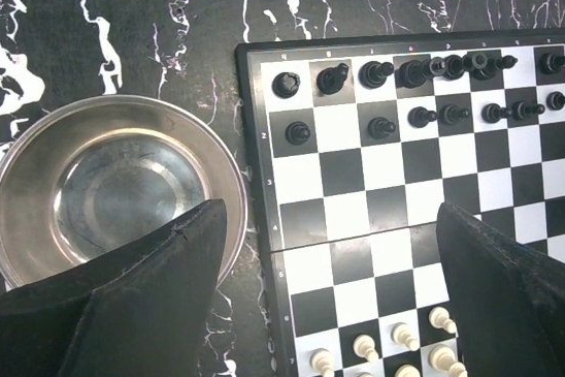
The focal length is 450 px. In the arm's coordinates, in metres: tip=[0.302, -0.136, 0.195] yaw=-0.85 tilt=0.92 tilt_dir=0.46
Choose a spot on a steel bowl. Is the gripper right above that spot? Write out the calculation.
Steel bowl: pixel (118, 161)
Where the gripper would land: (257, 184)
Offset right in the image ≈ -0.088 m
Offset up in the image ≈ 0.015 m
Image right, in the arm's axes = (cos(yaw), sin(yaw)) = (cos(-0.85), sin(-0.85)) = (0.660, -0.751)
Image up, in the arm's axes = (-sin(yaw), cos(yaw)) = (0.751, 0.660)
Move = offset right × image right + offset up × image up = -0.088 × (0.660, -0.751) + 0.015 × (0.751, 0.660) = (-0.047, 0.076) m
New position = tip + move = (0.302, -0.136) + (-0.047, 0.076) = (0.255, -0.060) m
Length of the move = √((-0.047)² + 0.076²) = 0.089 m
Lined up (within 0.02 m)? 0.089 ≥ 0.02, so no
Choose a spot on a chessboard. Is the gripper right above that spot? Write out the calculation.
Chessboard: pixel (400, 123)
Where the gripper would land: (257, 184)
Offset right in the image ≈ 0.103 m
Offset up in the image ≈ 0.044 m
Image right, in the arm's axes = (cos(yaw), sin(yaw)) = (cos(-0.85), sin(-0.85)) = (0.660, -0.751)
Image up, in the arm's axes = (-sin(yaw), cos(yaw)) = (0.751, 0.660)
Move = offset right × image right + offset up × image up = 0.103 × (0.660, -0.751) + 0.044 × (0.751, 0.660) = (0.101, -0.048) m
New position = tip + move = (0.302, -0.136) + (0.101, -0.048) = (0.403, -0.184) m
Length of the move = √(0.101² + (-0.048)²) = 0.112 m
Lined up (within 0.02 m)? 0.112 ≥ 0.02, so no
